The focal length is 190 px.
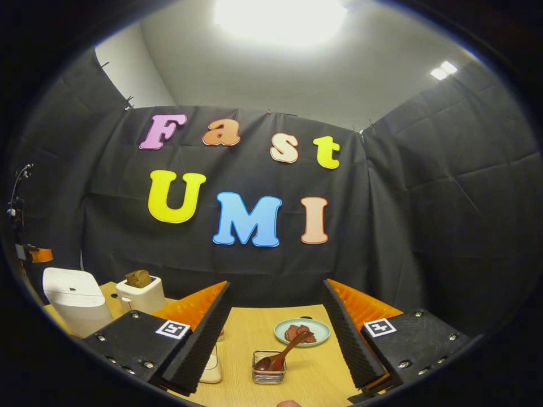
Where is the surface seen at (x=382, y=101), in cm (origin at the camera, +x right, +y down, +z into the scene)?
(163.5, -173.8, 192.4)

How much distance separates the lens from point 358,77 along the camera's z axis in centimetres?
162.7

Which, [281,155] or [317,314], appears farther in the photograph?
[281,155]

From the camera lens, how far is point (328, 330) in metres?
0.474

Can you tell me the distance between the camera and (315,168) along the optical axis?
1181 mm

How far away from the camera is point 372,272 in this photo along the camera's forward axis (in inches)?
34.96

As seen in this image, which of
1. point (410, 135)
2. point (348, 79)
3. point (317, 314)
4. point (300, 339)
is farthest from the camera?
point (348, 79)

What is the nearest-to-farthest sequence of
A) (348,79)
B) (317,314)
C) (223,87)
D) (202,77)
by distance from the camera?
(317,314)
(348,79)
(202,77)
(223,87)

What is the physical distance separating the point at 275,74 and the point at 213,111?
1.530 meters

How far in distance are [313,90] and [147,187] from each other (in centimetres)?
247.2

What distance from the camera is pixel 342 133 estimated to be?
1.360 m

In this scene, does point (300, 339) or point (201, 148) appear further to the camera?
point (201, 148)

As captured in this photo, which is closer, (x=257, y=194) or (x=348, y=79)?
(x=257, y=194)

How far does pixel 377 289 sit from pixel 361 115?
2836mm

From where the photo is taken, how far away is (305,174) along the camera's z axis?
3.772 feet

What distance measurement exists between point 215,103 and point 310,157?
240.1 cm

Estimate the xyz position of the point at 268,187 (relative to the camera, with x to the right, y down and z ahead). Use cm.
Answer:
(-1.8, -10.3, 107.0)

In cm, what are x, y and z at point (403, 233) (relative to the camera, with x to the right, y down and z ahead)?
(75.8, 19.5, 83.7)

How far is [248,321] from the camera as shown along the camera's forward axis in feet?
1.956

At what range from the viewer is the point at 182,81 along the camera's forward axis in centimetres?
195.2

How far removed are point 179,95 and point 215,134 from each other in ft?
7.620

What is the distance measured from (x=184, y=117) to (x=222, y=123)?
0.286 metres

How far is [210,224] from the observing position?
94.4 centimetres
